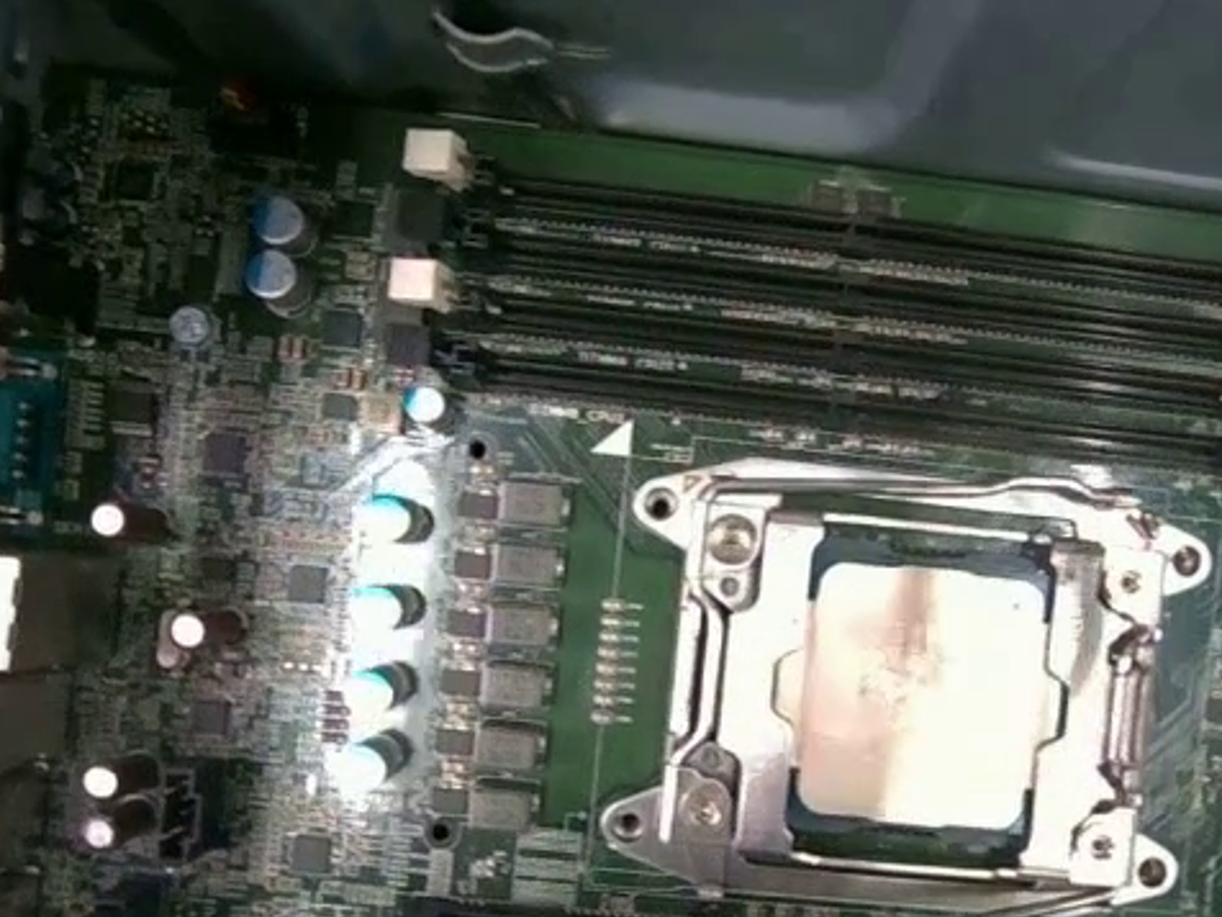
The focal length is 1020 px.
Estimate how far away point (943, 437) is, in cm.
17.9
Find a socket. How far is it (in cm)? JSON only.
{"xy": [699, 543], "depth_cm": 17.5}
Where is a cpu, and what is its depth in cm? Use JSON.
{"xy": [907, 692], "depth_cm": 17.3}
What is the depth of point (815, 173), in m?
0.178
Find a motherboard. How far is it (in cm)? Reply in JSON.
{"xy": [160, 260], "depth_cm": 17.3}
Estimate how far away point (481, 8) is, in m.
0.148
